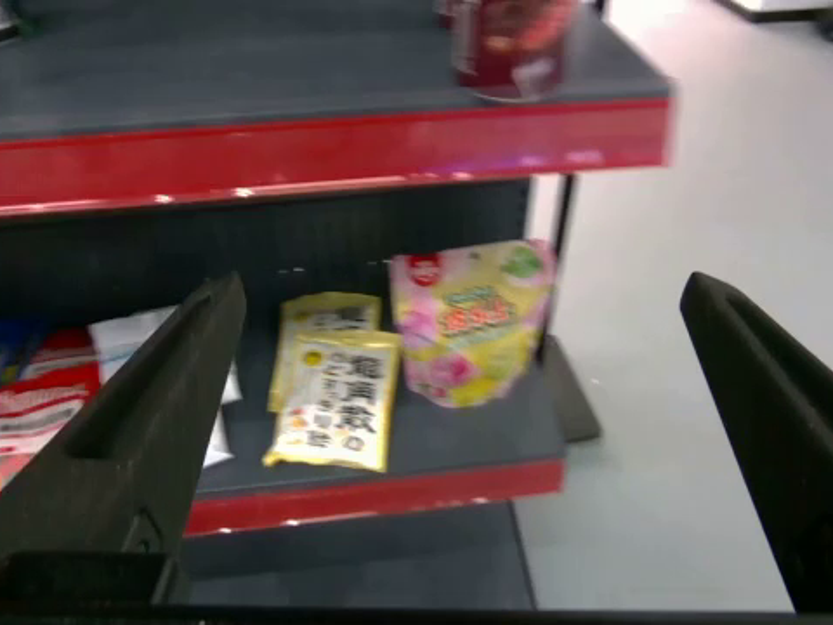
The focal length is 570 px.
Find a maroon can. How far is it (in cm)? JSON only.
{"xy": [514, 44], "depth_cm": 30.9}
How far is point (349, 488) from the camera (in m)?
0.627
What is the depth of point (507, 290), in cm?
60.1
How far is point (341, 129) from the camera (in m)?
0.319
